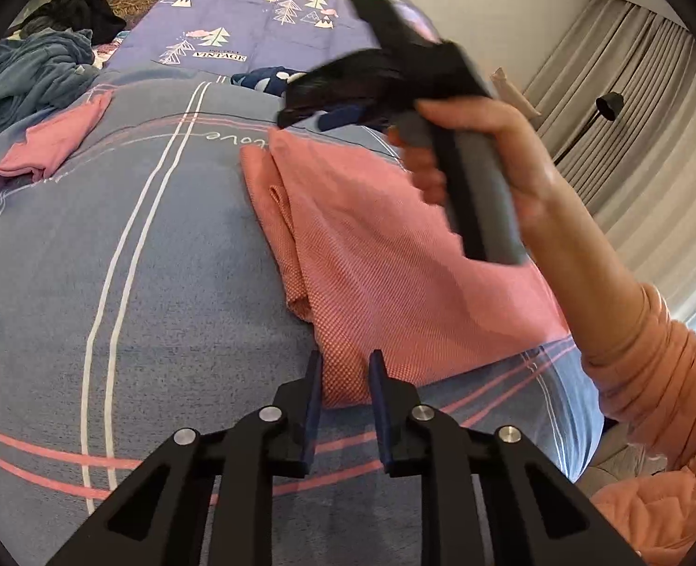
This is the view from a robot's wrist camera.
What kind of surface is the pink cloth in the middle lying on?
It is lying on a blue fabric cover with white and pink lines, which looks like bedding.
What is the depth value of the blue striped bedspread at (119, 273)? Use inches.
4.6
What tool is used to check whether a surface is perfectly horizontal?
A spirit level
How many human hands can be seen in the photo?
One
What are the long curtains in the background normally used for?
Covering a window
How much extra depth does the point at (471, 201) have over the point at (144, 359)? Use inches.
2.2
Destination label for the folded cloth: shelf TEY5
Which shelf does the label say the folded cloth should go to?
The label says it should go to shelf TEY5.
